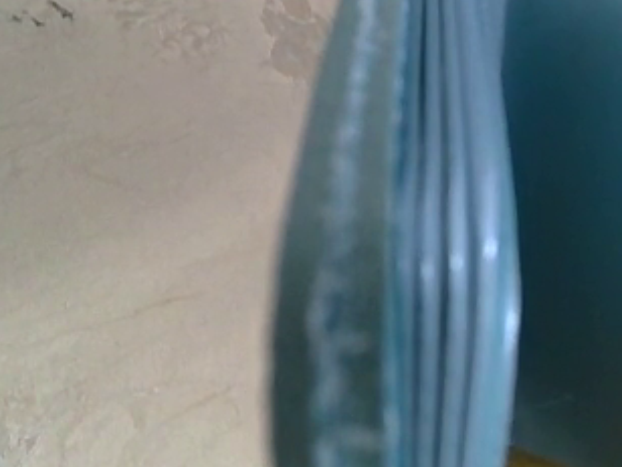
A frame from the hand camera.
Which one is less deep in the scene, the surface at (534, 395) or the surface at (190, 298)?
The surface at (534, 395).
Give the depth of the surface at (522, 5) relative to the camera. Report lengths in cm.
7.3 cm.
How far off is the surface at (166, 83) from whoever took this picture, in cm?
39.3 cm.
